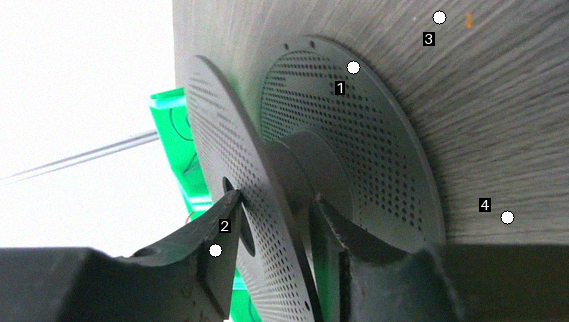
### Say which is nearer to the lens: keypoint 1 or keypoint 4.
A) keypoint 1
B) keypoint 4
B)

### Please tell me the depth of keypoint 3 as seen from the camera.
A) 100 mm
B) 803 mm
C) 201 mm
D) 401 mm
A)

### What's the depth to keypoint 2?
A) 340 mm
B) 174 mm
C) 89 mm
C)

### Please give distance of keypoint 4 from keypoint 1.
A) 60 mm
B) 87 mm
B)

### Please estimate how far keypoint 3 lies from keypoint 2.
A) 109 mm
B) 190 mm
A)

